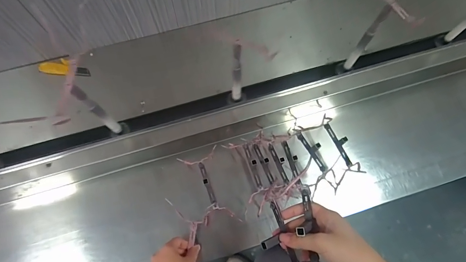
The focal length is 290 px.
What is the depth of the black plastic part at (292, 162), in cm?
58.0
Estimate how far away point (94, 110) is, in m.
0.485
